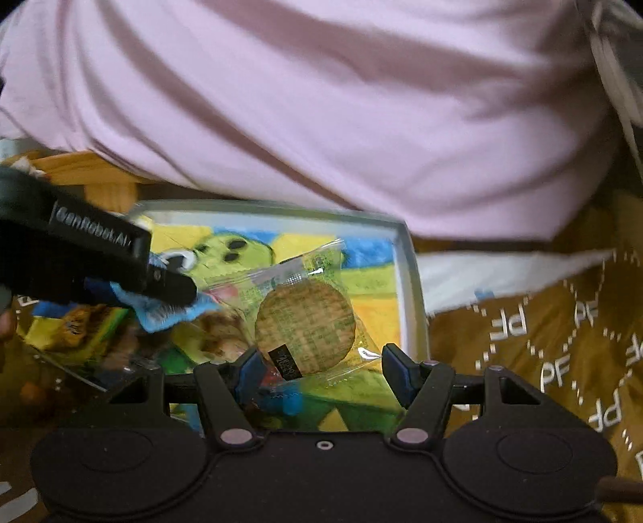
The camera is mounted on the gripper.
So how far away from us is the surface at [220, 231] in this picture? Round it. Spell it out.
thirty-five centimetres
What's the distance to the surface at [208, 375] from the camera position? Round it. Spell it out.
eight centimetres
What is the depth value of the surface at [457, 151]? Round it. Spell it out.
thirty-one centimetres
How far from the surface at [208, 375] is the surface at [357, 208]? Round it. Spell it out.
twenty-eight centimetres
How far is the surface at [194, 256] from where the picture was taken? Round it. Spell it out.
thirty-two centimetres
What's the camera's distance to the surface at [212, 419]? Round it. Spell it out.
six centimetres
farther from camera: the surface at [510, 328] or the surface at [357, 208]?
the surface at [357, 208]
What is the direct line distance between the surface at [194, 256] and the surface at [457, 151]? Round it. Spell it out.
thirty-three centimetres
